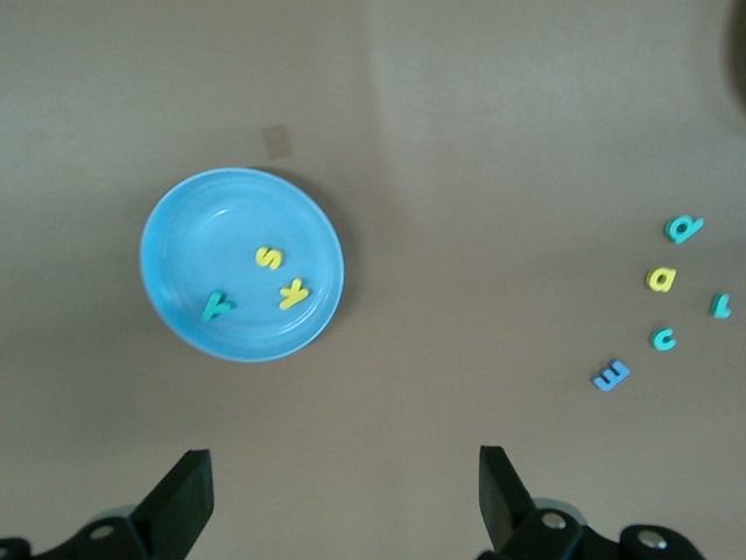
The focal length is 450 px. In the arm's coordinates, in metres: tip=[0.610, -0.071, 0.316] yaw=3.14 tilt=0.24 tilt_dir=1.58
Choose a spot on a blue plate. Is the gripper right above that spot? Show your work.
Blue plate: pixel (175, 245)
Going straight down, the gripper lands at: (364, 246)
Error right in the image: about -0.188 m
Error up in the image: about 0.009 m
Image right, in the arm's axes = (cos(yaw), sin(yaw)) = (cos(3.14), sin(3.14)) = (-1.000, 0.002)
Image up, in the arm's axes = (-sin(yaw), cos(yaw)) = (-0.002, -1.000)
Move = error right * image right + error up * image up = -0.188 * (-1.000, 0.002) + 0.009 * (-0.002, -1.000) = (0.188, -0.009) m
Target = tip + move = (0.610, -0.071) + (0.188, -0.009) = (0.798, -0.080) m
Distance to move = sqrt(0.188^2 + (-0.009)^2) = 0.188 m
Lined up (within 0.02 m)? 0.188 >= 0.02, so no
